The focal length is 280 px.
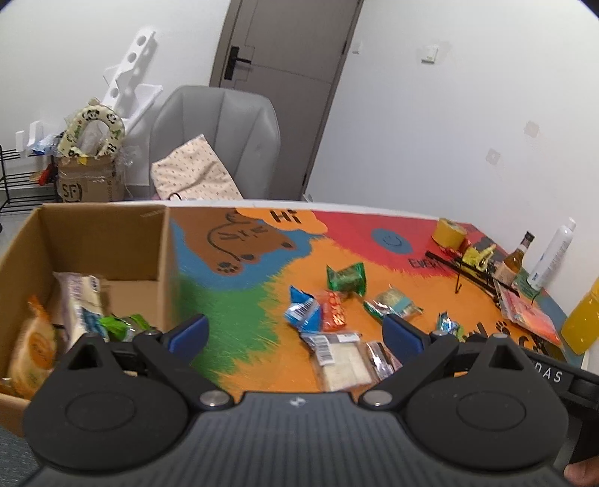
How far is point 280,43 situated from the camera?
4.793 feet

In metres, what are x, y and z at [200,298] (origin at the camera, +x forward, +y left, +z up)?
(0.306, 0.110, -0.054)

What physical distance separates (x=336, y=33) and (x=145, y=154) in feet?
5.114

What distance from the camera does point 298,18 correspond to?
1377mm

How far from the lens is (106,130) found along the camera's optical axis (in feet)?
3.867

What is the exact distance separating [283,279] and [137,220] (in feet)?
0.654

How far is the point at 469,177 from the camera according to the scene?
0.917m

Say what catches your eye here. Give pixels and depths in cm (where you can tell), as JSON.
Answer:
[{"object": "orange pack", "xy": [331, 315], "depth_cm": 30.9}, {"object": "blue pack", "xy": [303, 311], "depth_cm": 29.6}, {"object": "orange juice bottle", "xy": [584, 322]}, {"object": "pale cracker pack", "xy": [343, 360], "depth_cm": 25.4}, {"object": "green pack", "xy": [346, 279], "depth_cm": 35.7}, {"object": "grey chair", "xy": [221, 139], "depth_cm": 95.9}]

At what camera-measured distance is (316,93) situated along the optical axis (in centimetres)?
177.5

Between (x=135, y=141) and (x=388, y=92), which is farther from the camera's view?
(x=135, y=141)

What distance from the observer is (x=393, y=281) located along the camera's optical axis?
433 mm

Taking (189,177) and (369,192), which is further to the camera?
(369,192)

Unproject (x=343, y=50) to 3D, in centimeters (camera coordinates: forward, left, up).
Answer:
(160.7, -33.9, 143.3)

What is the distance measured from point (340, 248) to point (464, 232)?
1.183 ft

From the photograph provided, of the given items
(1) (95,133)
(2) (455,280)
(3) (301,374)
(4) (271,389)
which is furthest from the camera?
(1) (95,133)

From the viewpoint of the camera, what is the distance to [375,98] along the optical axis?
140.7 centimetres

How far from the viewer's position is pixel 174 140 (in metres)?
0.862

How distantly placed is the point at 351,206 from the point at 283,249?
276mm
